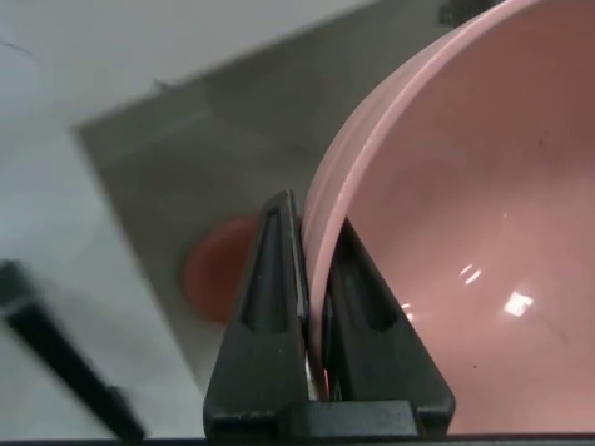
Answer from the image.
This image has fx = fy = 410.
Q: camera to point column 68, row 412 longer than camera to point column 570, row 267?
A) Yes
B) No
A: A
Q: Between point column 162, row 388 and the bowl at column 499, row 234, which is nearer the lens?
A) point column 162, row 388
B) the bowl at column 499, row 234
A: B
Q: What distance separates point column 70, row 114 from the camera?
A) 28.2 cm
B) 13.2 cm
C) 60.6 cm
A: B
